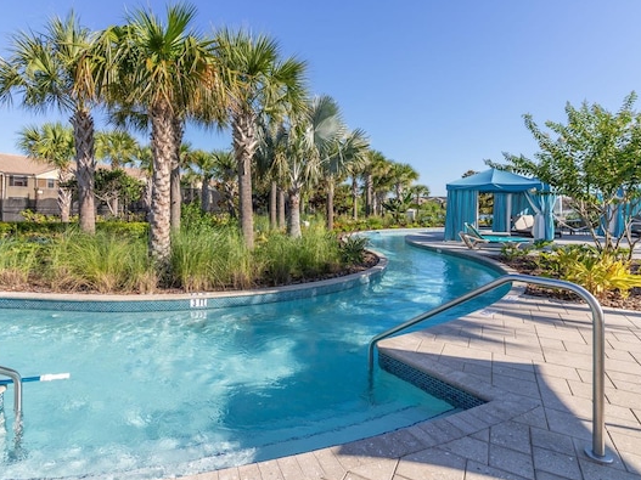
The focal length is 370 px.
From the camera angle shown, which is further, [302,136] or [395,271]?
[302,136]

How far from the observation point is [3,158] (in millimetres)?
31800

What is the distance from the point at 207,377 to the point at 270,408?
3.48 feet

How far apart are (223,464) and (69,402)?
6.55 feet

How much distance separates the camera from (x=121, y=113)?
32.9 ft

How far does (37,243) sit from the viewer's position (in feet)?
24.4

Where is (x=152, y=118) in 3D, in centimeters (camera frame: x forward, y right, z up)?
(700, -331, 239)

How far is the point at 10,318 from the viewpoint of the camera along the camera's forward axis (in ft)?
19.1

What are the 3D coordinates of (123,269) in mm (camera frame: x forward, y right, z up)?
(6679, -3690, -544)

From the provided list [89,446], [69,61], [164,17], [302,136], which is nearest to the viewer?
[89,446]

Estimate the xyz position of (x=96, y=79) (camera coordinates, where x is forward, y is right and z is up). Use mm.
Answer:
(6470, -4125, 2956)

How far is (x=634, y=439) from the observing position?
8.30 feet

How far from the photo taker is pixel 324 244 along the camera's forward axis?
900 cm

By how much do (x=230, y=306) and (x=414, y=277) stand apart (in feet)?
17.7

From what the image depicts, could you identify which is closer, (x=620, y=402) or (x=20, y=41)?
(x=620, y=402)

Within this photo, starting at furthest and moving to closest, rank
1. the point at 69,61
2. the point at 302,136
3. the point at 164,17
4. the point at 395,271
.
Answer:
1. the point at 302,136
2. the point at 395,271
3. the point at 69,61
4. the point at 164,17

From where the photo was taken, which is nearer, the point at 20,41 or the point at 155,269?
the point at 155,269

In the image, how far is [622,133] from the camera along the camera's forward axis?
7.11 meters

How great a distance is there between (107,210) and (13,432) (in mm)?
20705

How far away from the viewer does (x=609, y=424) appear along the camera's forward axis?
2710 mm

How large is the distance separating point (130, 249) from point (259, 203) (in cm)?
1603

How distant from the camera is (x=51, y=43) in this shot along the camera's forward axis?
8.93 m

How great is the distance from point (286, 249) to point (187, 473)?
5886 millimetres
